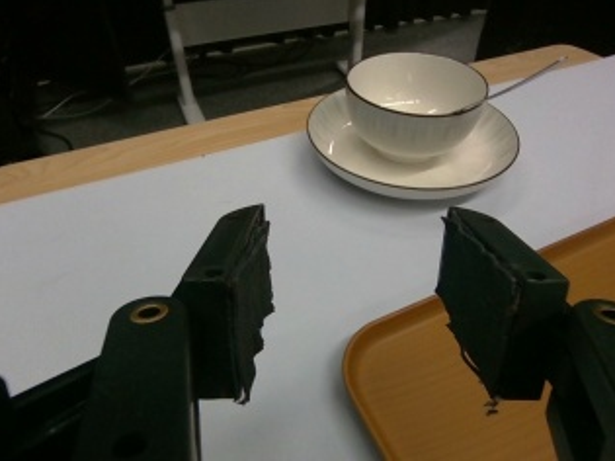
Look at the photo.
How wide is the bowl, for grasping purposes, in centimetres? Round it. Leave out the unit. Answer: 10
How far is it from the saucer near (450,168) over to the bowl near (414,92), in centimetres? Round it. Leave out the unit. Answer: 8
Could you estimate how far the saucer is from the camera, in centimetres? Round it. Leave out the unit. Answer: 37
